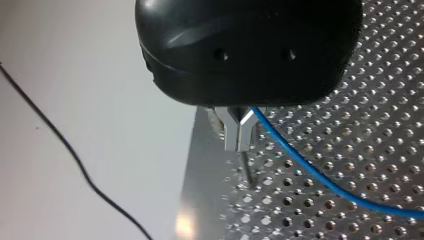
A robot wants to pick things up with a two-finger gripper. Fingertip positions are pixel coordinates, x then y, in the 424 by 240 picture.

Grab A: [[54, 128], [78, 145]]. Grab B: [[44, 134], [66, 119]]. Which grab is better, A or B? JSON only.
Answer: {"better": "B", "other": "too_narrow"}

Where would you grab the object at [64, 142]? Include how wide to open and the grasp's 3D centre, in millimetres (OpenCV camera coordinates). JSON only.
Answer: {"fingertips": [[60, 146], [77, 132]], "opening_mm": 27, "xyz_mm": [-186, 13, 388]}

